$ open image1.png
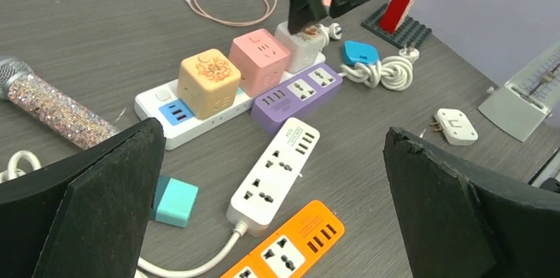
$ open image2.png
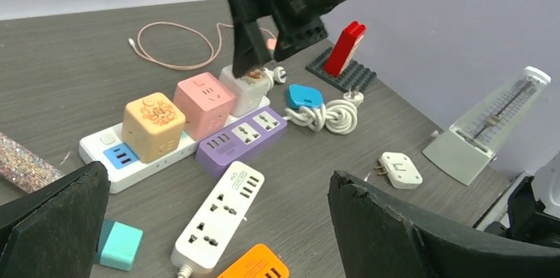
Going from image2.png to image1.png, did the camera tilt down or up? down
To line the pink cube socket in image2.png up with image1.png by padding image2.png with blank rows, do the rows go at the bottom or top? bottom
